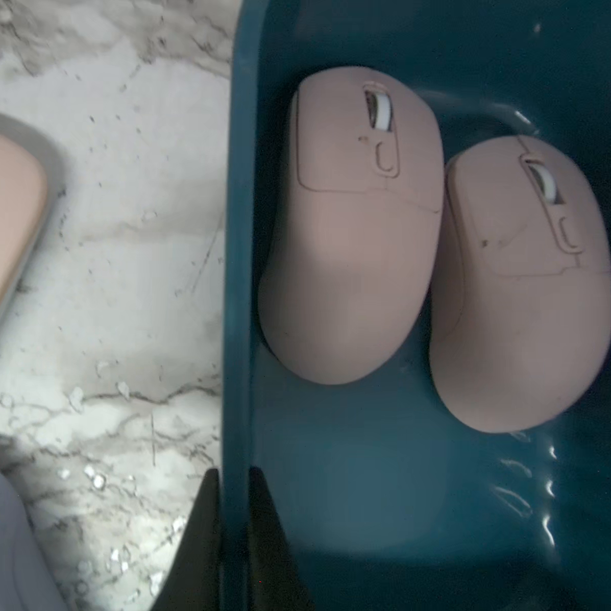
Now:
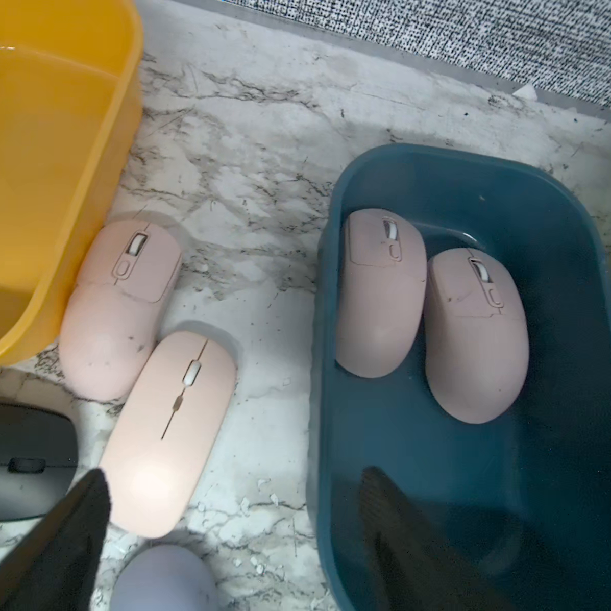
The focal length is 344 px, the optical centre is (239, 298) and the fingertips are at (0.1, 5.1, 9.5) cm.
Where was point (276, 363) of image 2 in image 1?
[132, 185]
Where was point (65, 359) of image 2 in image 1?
out of view
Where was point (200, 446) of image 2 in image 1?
out of view
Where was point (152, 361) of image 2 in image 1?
out of view
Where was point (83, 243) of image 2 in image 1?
out of view
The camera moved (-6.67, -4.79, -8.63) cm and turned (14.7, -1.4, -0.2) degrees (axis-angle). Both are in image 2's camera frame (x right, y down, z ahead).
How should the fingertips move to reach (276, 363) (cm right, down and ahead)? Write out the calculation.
Match in image 1: (132, 185)
Lens distortion: small
Corrected for the turn = (132, 185) rotated by (-14.7, 1.4, 0.2) degrees = (146, 277)
Parallax in x = 146 - 276 = -130 px
Pixels from centre = 146 - 239 = -93 px
Depth = (focal length * move right - pixels from centre * move ahead) / parallax = (344 * (-6.67) - (-93) * (-8.63)) / (-130) = (-2294.48 - 802.59) / (-130) = -3097.07 / (-130) = 23.8 cm
Right of the camera: about 2.6 cm
Down from the camera: about 4.2 cm
Offset = (right, down, depth) - fingertips = (2.6, 4.2, 23.8) - (0.1, 5.1, 9.5) = (2.5, -0.9, 14.3) cm
Would closing now pinch that exact spot? no
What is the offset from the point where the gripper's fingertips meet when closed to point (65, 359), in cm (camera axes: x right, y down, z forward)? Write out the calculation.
Match in image 1: out of view, so can't triangulate
Estimated depth: about 20.5 cm
Right of the camera: about -10.4 cm
Down from the camera: about 3.4 cm
Offset = (right, down, depth) - fingertips = (-10.4, 3.4, 20.5) - (0.1, 5.1, 9.5) = (-10.5, -1.7, 11.0) cm
Would closing now pinch that exact spot? no
